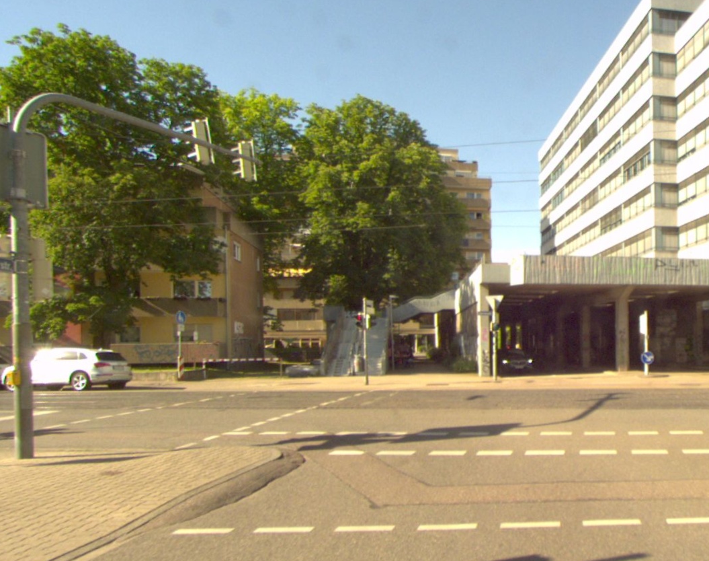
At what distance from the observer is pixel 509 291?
3581 centimetres

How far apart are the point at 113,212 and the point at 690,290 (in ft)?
102

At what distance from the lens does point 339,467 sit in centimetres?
856

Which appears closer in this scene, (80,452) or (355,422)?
(80,452)

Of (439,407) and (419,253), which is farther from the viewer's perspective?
(419,253)

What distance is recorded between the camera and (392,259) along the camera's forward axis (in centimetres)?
5434

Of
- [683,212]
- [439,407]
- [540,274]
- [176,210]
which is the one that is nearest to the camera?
[439,407]

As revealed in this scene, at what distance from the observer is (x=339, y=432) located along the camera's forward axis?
11825 mm

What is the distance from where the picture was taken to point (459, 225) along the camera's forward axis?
5557cm

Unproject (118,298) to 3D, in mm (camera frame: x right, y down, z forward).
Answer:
(-11317, 1191, 37065)

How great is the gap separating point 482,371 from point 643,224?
2720 centimetres

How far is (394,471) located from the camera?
8.05m

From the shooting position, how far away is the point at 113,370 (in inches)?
1075

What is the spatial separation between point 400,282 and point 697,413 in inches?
1525

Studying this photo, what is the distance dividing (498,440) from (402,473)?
8.43 ft

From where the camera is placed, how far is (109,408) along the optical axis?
62.3 ft

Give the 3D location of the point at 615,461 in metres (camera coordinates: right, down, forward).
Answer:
(3.43, 2.41, 7.46)

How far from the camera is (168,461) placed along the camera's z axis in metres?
9.96

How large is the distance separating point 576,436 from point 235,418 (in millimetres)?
8247

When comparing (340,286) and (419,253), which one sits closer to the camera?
(419,253)

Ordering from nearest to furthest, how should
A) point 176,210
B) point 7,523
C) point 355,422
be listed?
1. point 7,523
2. point 355,422
3. point 176,210

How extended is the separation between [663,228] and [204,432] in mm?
45995

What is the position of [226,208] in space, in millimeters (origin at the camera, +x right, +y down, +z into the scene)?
(-8038, -4873, 48834)
